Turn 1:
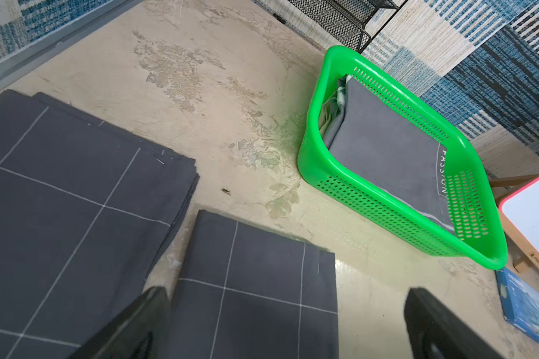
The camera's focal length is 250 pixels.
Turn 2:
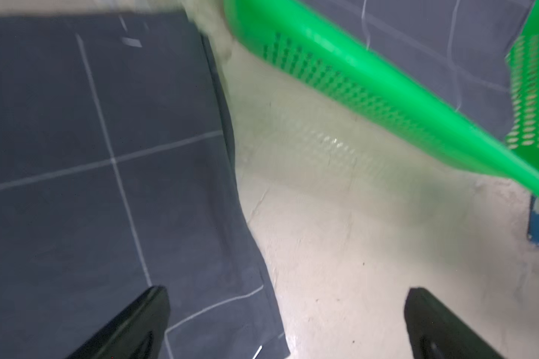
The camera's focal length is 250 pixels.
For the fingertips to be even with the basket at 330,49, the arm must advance 2.0 inches.
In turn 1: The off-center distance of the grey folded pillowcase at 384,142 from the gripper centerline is 6.2 inches to the right.
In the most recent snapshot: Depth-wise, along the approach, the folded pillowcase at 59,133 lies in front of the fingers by 2.6 inches.
